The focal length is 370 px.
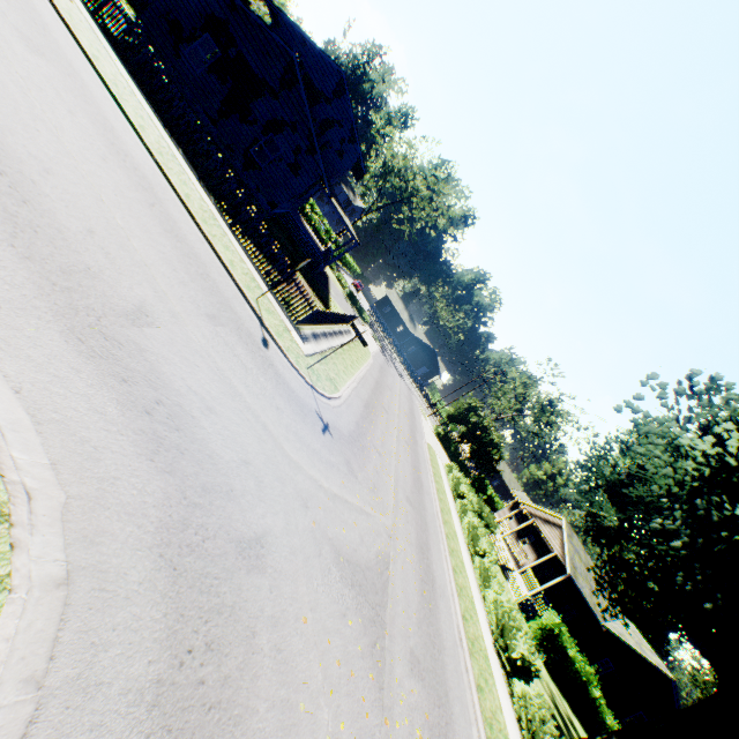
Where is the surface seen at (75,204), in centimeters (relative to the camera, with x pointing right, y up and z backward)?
(-548, 307, -689)

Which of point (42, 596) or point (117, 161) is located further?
point (117, 161)

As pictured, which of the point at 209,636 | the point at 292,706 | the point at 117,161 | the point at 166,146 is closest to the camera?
the point at 209,636

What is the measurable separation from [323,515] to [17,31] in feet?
44.1

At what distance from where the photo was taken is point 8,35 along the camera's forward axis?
26.9 feet

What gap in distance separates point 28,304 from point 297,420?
6.48 m

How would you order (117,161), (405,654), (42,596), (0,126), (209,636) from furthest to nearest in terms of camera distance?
(117,161)
(405,654)
(0,126)
(209,636)
(42,596)

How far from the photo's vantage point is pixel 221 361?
27.6 ft

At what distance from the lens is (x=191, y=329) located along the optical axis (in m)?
8.05

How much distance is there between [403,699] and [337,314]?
657 inches

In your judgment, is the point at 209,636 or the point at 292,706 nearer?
the point at 209,636

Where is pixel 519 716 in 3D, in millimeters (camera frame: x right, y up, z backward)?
(5176, -12010, -12789)

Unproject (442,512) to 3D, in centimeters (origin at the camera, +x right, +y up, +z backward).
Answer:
(427, -830, -2150)

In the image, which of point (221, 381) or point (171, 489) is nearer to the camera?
point (171, 489)

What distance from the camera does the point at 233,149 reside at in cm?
2045

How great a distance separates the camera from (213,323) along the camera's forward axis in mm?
9156

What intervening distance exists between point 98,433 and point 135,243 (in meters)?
5.21

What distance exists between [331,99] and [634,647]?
151 feet

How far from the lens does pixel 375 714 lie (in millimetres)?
6336

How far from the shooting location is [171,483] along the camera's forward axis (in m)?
5.21

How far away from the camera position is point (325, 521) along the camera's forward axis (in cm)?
855

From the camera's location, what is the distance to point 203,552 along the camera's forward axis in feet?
16.5

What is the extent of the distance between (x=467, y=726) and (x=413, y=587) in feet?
10.6
